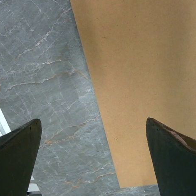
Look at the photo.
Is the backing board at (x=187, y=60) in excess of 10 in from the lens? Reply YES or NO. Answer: NO
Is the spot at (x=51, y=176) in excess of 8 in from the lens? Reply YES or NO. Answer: YES
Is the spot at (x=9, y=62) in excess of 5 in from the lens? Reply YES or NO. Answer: YES
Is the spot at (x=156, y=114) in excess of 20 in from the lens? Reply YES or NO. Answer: NO
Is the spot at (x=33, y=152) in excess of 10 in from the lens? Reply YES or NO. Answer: NO
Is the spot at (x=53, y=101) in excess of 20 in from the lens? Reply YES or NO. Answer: NO
